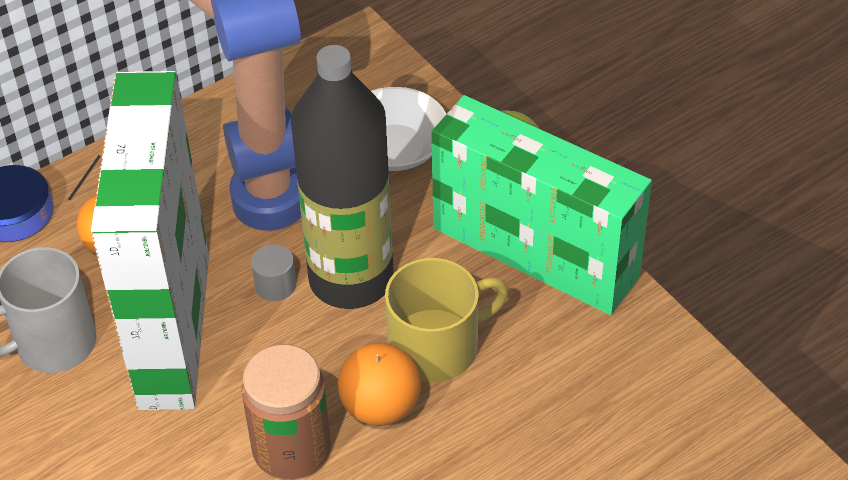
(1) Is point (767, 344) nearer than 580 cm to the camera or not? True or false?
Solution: true
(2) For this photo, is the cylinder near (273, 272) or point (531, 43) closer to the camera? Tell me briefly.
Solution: The cylinder near (273, 272) is nearer the lens.
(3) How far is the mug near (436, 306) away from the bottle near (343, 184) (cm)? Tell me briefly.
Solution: The distance is about 20 cm.
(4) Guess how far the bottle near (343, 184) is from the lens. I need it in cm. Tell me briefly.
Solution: Roughly 157 cm from the viewpoint.
